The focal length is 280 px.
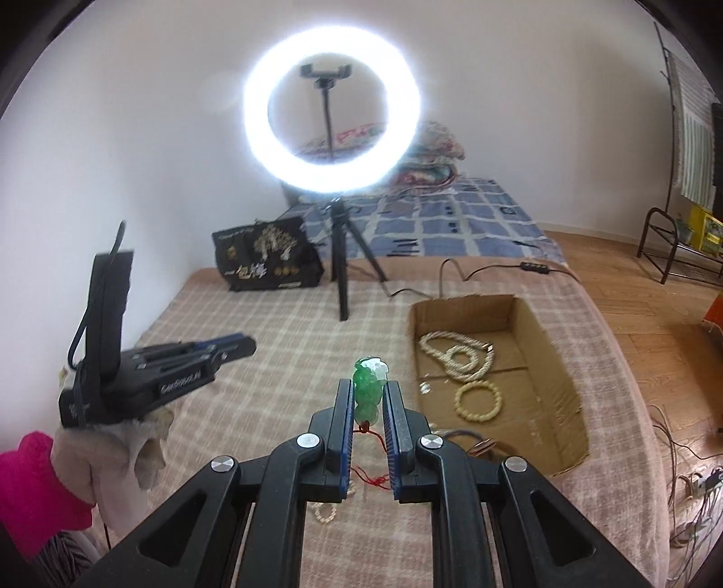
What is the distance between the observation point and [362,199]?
43.57 inches

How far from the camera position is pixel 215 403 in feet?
1.157

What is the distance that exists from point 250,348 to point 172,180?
65.3 centimetres

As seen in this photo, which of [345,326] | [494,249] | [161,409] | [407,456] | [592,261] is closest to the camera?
[407,456]

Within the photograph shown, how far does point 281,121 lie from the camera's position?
3.373 feet

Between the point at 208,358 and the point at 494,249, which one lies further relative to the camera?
the point at 494,249

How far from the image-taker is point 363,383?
0.117 meters

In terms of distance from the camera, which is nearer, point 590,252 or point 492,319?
point 492,319

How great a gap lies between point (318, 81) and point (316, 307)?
1.265 ft

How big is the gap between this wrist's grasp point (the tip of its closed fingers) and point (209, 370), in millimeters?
109

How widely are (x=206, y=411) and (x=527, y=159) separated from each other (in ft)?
5.908

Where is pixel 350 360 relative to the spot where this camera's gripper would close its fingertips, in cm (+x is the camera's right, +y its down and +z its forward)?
(-2.0, 2.9, 26.8)

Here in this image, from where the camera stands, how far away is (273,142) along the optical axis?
0.360 metres

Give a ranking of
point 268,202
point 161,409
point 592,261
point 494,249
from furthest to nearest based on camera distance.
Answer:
point 592,261, point 268,202, point 494,249, point 161,409

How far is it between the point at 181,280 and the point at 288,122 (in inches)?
37.75

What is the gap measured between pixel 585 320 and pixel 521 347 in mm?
167

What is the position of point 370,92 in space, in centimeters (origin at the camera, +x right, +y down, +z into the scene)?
(3.5, -120.7, 116.0)

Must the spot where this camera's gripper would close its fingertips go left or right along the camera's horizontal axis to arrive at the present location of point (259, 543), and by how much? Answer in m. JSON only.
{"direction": "left", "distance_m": 0.021}

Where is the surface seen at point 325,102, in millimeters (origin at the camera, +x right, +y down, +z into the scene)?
(-54, -299, 308)

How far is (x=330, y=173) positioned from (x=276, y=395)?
332mm

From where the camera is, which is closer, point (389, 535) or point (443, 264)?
point (389, 535)

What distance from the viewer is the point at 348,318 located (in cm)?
47.3

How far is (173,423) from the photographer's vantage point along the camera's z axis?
0.324 metres

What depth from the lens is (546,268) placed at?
1.662 ft

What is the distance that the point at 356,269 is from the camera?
0.599 m

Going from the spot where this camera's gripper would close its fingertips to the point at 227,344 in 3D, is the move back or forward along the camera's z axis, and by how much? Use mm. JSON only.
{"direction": "forward", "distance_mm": 82}

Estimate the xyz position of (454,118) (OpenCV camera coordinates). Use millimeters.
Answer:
(500, -1077, 1196)
